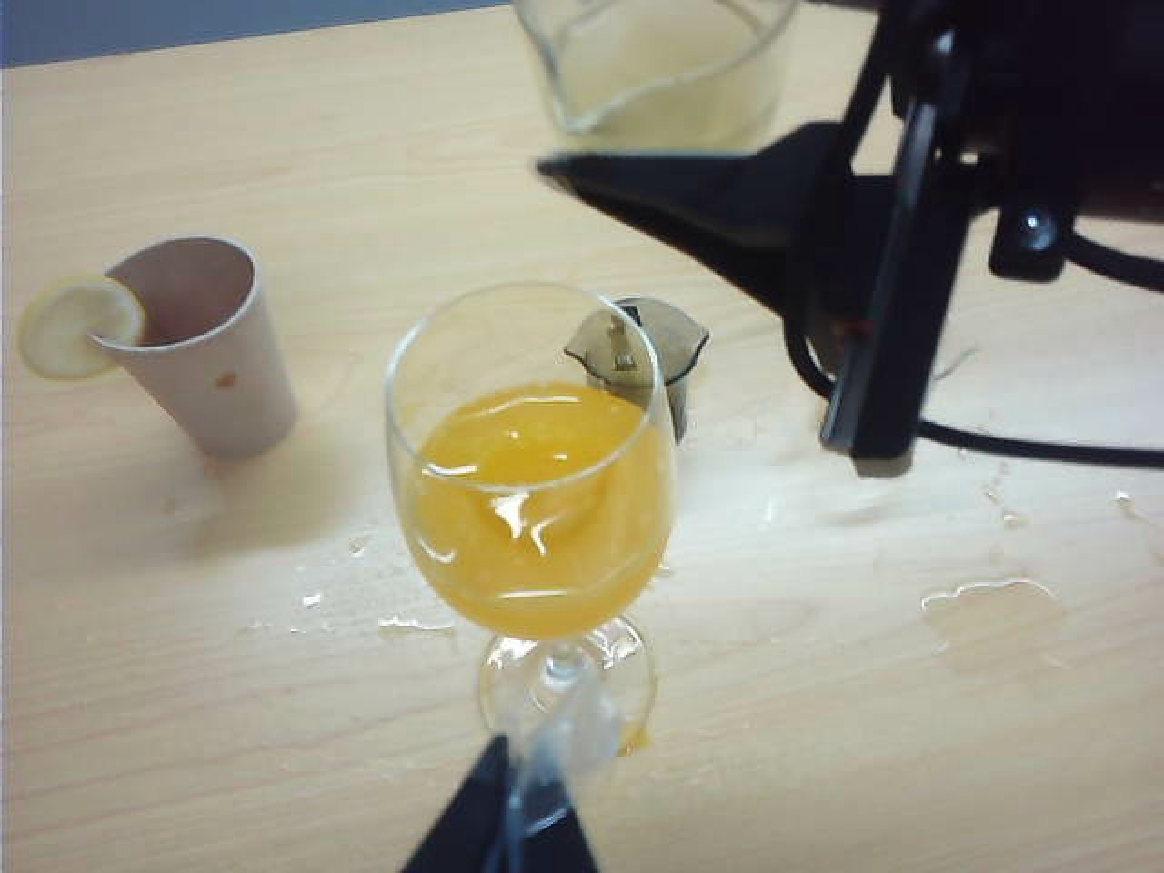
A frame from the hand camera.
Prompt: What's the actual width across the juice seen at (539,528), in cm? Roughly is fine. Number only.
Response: 7

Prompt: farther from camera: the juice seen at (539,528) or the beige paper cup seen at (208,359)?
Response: beige paper cup

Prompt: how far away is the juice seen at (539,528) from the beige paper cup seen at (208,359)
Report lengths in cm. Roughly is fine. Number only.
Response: 23

